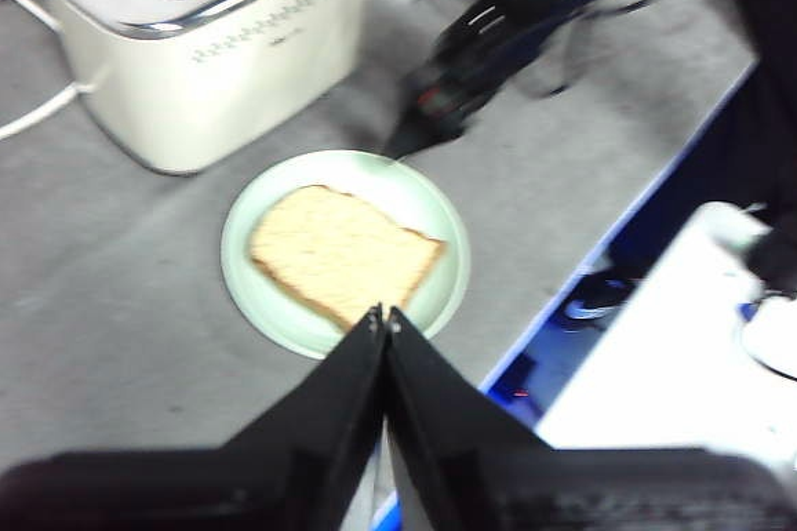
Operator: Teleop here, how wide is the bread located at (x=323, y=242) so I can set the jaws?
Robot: 0.141 metres.
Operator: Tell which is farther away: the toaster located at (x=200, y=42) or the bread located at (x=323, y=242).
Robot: The bread.
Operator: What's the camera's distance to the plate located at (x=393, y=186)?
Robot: 0.582 metres.
